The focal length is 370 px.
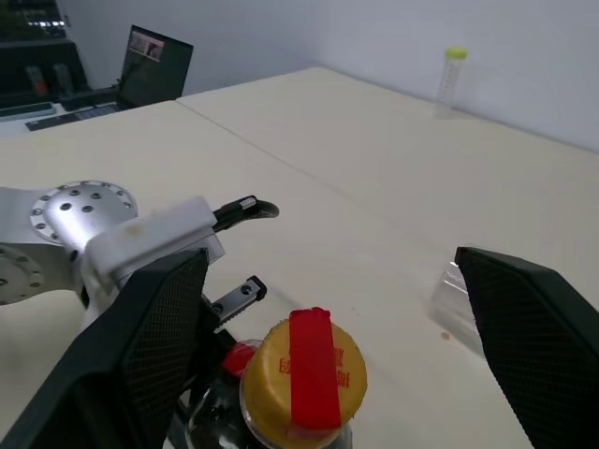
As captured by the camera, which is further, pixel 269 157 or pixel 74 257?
pixel 269 157

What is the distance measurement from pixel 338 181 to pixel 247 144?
6.55 inches

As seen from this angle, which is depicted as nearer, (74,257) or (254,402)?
(254,402)

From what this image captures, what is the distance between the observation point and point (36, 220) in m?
0.20

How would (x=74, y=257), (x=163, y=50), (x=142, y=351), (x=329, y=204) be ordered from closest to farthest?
(x=142, y=351), (x=74, y=257), (x=329, y=204), (x=163, y=50)

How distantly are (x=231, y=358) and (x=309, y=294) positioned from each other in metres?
0.19

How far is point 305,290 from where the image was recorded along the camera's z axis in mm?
330

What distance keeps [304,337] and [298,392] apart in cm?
1.5

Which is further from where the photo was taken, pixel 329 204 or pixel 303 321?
pixel 329 204

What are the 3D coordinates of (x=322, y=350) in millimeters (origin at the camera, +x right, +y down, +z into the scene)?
(8, 34, 96)

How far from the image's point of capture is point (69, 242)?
0.648 feet

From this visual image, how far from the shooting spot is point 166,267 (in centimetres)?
7.9

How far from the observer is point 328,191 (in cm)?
46.5

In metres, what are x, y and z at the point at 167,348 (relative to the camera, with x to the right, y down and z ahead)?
(-0.024, 0.025, 0.072)

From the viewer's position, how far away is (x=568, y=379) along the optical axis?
0.203ft

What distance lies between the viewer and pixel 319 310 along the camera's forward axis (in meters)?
0.10

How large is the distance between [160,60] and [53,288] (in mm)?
873

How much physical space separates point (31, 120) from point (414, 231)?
3.298ft

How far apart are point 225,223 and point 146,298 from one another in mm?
105

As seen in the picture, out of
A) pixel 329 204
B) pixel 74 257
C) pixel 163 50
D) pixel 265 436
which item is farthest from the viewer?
pixel 163 50

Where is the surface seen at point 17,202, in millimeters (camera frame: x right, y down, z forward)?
(-157, -11, 211)

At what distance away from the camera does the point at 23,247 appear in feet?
0.63

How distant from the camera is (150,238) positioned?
0.448ft
